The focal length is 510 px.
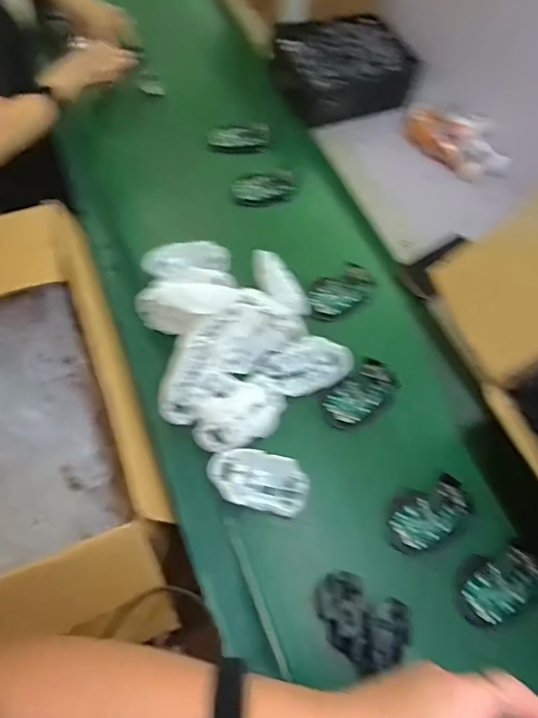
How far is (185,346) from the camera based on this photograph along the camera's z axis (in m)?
0.659

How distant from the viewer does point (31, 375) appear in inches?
31.31

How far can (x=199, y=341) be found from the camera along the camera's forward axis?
0.663m

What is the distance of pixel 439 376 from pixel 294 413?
0.681 ft

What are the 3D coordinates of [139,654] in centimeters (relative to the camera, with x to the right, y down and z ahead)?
(-7.4, 16.8, 29.1)

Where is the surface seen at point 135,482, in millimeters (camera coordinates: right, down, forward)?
(-150, 139, 578)

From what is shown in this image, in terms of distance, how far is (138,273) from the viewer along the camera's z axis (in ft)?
2.629

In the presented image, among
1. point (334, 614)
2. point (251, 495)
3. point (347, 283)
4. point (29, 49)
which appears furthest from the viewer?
point (29, 49)

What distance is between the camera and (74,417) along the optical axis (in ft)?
2.591

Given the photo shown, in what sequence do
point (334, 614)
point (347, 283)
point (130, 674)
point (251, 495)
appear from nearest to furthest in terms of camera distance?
point (130, 674) → point (334, 614) → point (251, 495) → point (347, 283)

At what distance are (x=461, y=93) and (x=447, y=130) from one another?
0.076 metres

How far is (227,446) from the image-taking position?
61.8cm

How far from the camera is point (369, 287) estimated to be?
784 millimetres

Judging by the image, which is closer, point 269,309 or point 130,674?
point 130,674

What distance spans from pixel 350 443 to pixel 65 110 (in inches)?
28.79

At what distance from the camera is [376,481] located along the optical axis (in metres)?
0.683

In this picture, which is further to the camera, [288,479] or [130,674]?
[288,479]

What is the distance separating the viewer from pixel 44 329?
80.4 centimetres

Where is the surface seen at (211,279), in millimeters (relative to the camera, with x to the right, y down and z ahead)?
(-80, -111, 713)

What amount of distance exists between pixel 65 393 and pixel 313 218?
1.618 ft

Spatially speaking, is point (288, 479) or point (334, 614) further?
point (288, 479)

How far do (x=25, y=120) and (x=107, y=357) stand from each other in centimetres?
45.4

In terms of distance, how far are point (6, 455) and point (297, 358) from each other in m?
0.458
